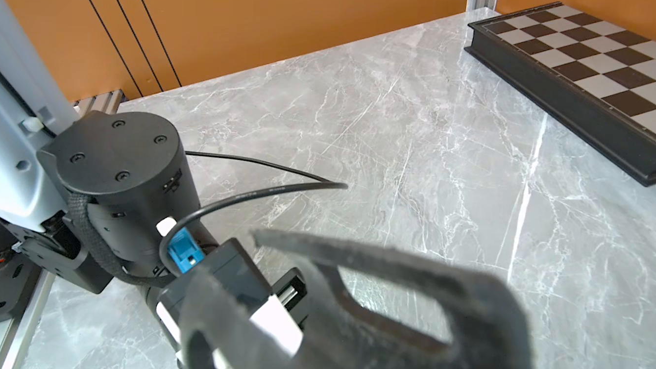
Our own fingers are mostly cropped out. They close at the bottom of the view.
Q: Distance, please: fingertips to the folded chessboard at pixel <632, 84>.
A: about 44.0 cm
